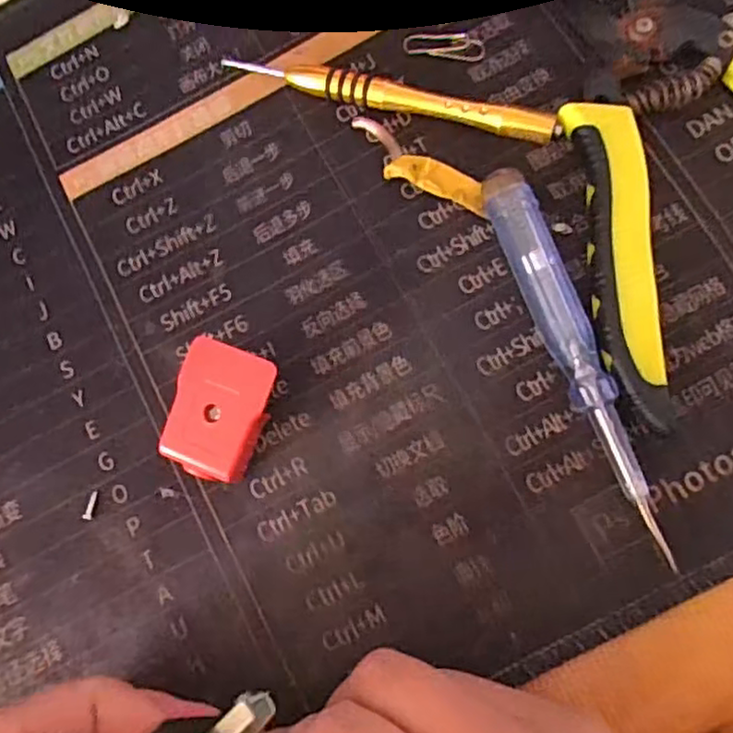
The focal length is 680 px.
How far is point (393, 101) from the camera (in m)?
0.22
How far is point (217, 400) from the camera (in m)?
0.20
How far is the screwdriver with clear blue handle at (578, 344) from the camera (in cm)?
20.2
